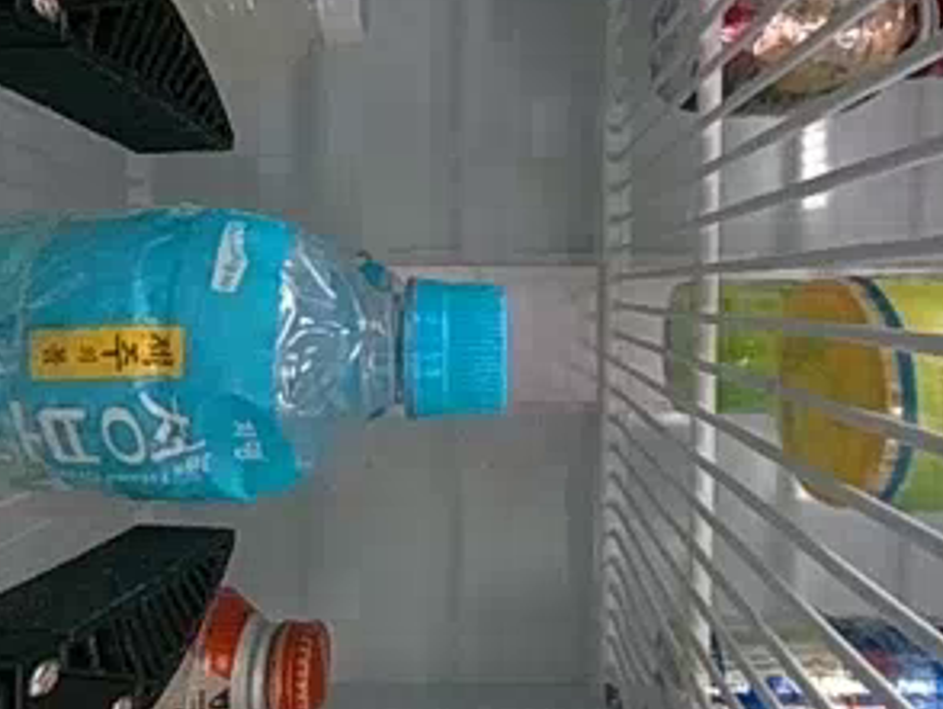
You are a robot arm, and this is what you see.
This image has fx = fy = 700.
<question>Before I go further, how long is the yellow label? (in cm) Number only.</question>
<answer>2.9</answer>
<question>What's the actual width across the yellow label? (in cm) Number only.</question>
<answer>1.0</answer>
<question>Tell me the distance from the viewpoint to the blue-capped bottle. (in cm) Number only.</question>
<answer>13.3</answer>
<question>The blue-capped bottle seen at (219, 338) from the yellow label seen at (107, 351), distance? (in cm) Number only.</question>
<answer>2.1</answer>
